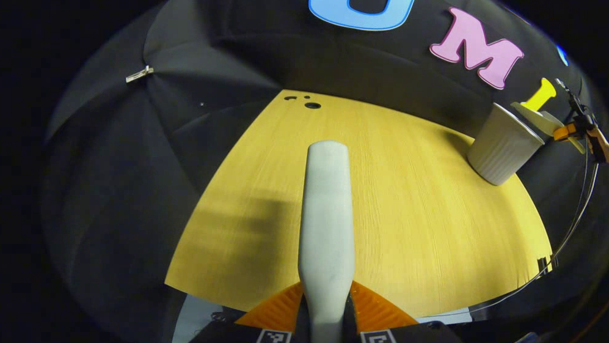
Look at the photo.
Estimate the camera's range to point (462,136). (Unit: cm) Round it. 69 cm from the camera.
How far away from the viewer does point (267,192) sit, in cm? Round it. The camera is 34 cm from point (267,192).
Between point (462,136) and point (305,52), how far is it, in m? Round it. They're about 0.79 m apart.
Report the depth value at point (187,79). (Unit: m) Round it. Approximately 0.48 m.
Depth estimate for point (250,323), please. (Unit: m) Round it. About 0.07 m.
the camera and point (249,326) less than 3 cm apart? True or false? False
